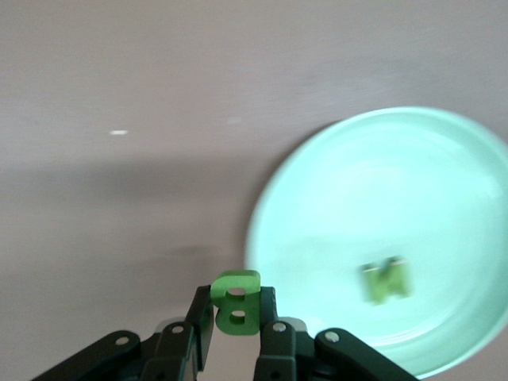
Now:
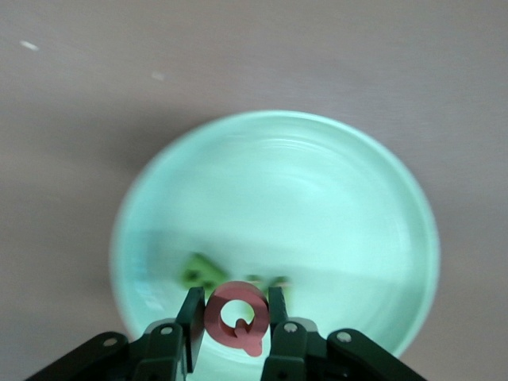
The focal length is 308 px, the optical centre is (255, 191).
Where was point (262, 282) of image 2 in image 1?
[376, 268]
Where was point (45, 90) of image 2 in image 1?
[141, 164]
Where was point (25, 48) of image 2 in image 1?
[115, 135]
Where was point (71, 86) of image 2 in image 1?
[162, 154]
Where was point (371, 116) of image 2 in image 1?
[427, 93]
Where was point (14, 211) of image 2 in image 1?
[141, 277]
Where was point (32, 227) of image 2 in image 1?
[160, 286]
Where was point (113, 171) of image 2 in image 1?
[218, 214]
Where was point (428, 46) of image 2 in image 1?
[459, 16]
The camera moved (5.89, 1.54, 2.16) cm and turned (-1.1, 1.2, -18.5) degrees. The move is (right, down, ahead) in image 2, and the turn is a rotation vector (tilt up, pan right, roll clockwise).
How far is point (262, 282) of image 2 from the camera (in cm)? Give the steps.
Match in image 1: (376, 268)
Lens distortion: small
Without the rotation = (376, 268) rotated by (1.1, -1.2, 18.5) degrees = (339, 294)
Parallax in x = 339 - 262 = 77 px
Pixels from centre = 339 - 255 = 84 px
Depth = (focal length × move right - pixels from centre × move ahead) / parallax = (308 × 5.89 - 84 × 2.16) / 77 = (1814.12 - 181.44) / 77 = 1632.68 / 77 = 21.2 cm
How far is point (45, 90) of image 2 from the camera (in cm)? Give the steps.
Match in image 1: (141, 164)
Lens distortion: small
Without the rotation = (141, 164) rotated by (1.1, -1.2, 18.5) degrees = (149, 122)
Parallax in x = 149 - 45 = 104 px
Pixels from centre = 149 - 255 = -106 px
Depth = (focal length × move right - pixels from centre × move ahead) / parallax = (308 × 5.89 - (-106) × 2.16) / 104 = (1814.12 - (-228.96)) / 104 = 2043.08 / 104 = 19.6 cm
